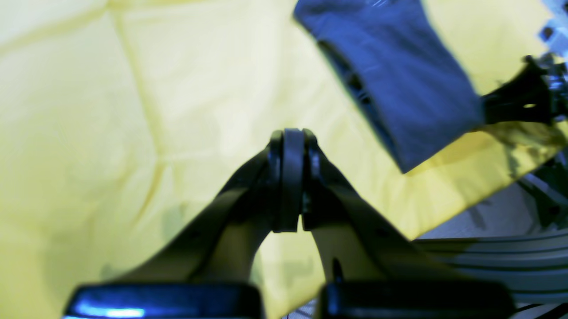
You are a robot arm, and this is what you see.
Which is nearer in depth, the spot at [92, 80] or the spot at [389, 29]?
the spot at [92, 80]

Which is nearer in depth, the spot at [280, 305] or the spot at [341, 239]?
the spot at [341, 239]

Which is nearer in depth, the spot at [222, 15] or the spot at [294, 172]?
the spot at [294, 172]

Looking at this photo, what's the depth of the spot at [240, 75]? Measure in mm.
301 millimetres

